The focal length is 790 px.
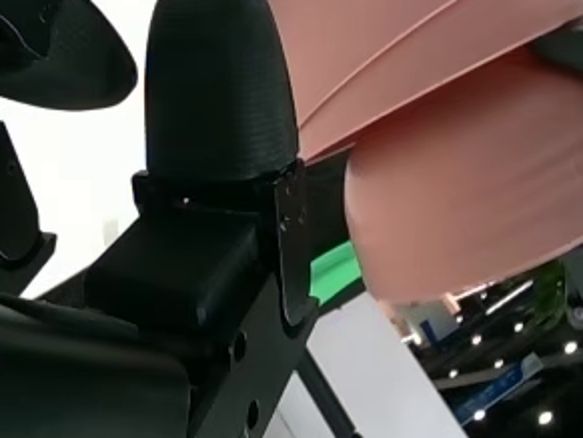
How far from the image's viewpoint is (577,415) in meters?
3.859

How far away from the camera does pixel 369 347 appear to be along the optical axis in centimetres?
159.1

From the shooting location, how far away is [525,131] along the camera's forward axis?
28.5 cm

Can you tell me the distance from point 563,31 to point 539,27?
0.034 metres

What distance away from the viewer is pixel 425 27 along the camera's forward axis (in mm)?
262

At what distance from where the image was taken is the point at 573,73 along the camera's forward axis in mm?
294

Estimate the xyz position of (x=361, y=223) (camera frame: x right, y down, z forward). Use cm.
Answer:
(2.7, 0.1, 32.4)

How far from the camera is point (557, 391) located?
12.985 ft

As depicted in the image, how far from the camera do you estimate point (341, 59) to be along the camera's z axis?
273 mm

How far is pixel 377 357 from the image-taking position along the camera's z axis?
1.595m

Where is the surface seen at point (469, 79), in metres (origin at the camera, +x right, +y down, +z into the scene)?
(0.064, -0.052, 0.295)

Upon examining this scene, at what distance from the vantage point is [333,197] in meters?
0.857

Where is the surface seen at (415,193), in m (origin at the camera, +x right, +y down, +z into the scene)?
(0.045, -0.010, 0.301)
